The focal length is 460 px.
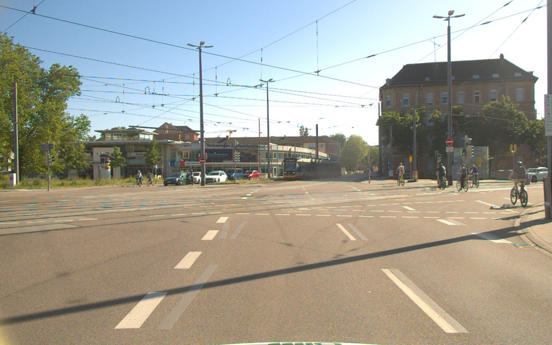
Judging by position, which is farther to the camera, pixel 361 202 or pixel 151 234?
pixel 361 202

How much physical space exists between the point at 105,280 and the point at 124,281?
283 mm

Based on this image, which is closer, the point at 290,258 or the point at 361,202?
the point at 290,258

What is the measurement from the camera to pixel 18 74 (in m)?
60.3

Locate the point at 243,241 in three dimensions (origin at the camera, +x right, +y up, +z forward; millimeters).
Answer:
(-844, -1548, 10484)

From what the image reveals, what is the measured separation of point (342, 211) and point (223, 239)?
753 cm

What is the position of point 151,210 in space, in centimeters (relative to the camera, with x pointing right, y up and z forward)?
(-493, -150, 1769)

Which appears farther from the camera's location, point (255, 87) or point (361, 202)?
point (255, 87)

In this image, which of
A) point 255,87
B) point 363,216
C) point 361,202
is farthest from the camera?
point 255,87

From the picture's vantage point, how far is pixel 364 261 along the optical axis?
827 centimetres

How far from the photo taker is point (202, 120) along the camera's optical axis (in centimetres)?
4741

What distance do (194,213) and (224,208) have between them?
222 cm

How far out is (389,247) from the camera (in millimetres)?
9764

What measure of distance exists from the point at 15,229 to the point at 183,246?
18.4 feet

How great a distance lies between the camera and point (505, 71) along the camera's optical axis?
261 feet

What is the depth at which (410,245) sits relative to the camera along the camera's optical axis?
9975mm

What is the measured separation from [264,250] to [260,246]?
490 millimetres

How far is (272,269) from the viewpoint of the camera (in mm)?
7570

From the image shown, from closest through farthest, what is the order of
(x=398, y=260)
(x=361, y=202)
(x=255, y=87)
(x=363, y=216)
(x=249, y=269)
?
(x=249, y=269), (x=398, y=260), (x=363, y=216), (x=361, y=202), (x=255, y=87)

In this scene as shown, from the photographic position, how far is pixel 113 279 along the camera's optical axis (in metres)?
6.83

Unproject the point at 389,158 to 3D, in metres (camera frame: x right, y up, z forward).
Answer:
(16.05, 1.57, 68.17)

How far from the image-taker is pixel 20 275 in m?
7.00

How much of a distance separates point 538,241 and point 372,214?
6211 millimetres
